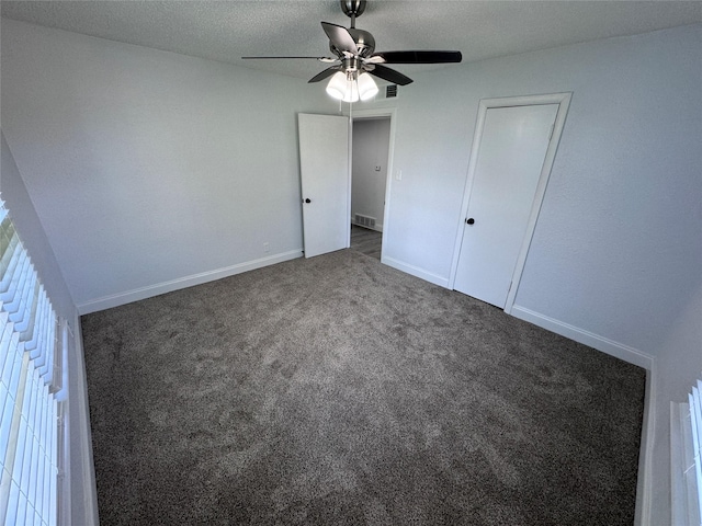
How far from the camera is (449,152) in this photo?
116 inches

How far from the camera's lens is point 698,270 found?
1917 mm

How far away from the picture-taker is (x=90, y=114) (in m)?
2.32

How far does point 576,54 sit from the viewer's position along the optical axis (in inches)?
81.4

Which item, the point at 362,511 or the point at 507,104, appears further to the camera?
the point at 507,104

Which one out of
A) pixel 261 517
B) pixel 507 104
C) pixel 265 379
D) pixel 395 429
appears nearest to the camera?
pixel 261 517

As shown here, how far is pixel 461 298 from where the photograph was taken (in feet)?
10.3

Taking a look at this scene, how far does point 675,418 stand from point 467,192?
216 centimetres

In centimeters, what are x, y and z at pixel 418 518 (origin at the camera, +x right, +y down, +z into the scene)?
(31, 117, 131)

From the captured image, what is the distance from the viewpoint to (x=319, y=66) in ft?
9.32

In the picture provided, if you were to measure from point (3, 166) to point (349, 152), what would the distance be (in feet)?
10.6

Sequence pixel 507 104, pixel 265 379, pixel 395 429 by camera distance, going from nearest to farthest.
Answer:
pixel 395 429 < pixel 265 379 < pixel 507 104

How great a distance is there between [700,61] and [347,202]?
11.0 feet

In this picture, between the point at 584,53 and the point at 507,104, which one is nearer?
the point at 584,53

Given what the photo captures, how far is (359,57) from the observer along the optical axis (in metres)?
1.58

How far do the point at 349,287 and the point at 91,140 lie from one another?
268 centimetres

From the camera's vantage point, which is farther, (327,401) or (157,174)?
(157,174)

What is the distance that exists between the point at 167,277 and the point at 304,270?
1.53 meters

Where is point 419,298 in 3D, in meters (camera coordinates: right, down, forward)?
(0.75, 0.39, 3.13)

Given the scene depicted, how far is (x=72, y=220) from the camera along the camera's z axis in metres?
2.45

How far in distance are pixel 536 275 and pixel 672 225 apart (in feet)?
3.02

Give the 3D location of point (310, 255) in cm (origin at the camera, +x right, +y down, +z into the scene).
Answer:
(-58, -10, 416)

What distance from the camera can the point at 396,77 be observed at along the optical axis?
5.90 feet
